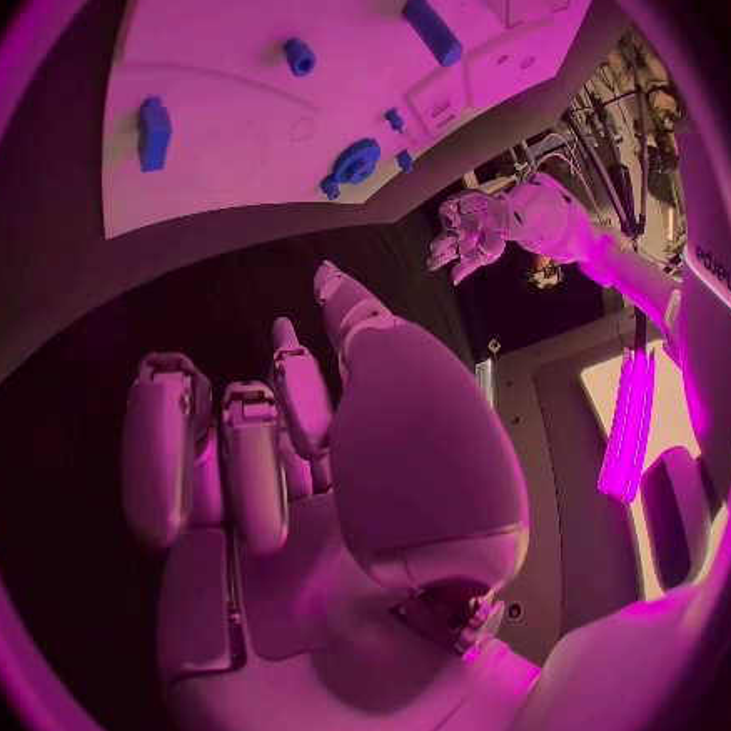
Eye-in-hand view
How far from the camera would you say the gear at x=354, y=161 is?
211 millimetres
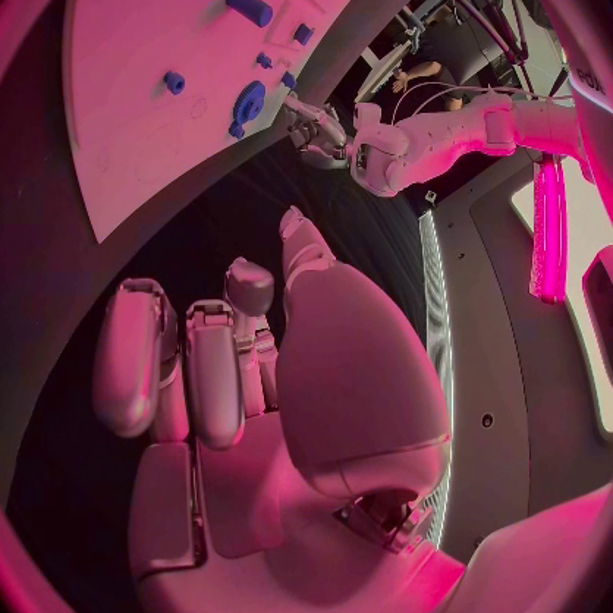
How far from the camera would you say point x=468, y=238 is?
1713 millimetres
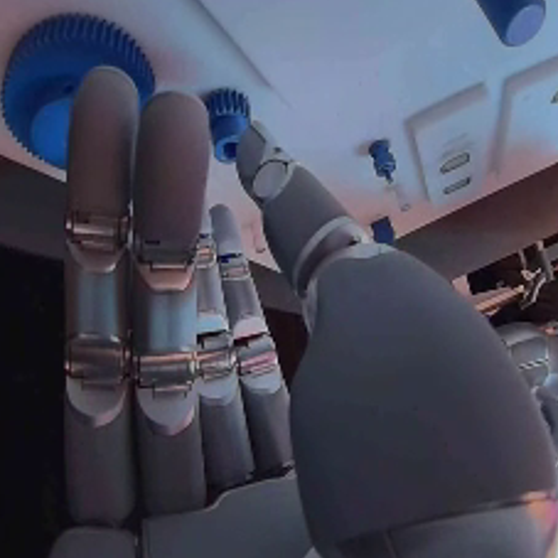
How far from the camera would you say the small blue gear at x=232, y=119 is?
134 millimetres
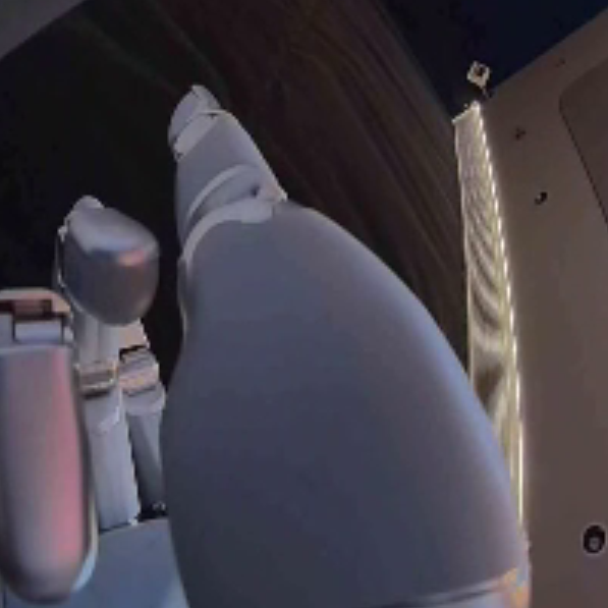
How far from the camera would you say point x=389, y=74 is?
2126 millimetres
